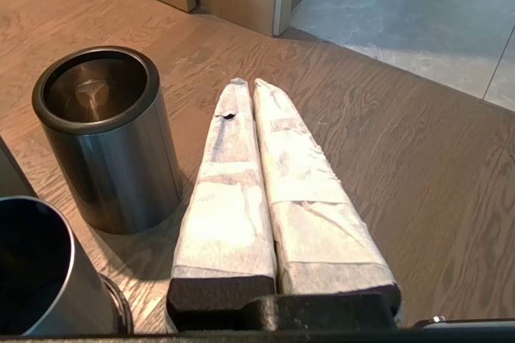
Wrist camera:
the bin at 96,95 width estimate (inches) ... 7.6
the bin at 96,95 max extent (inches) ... 14.3
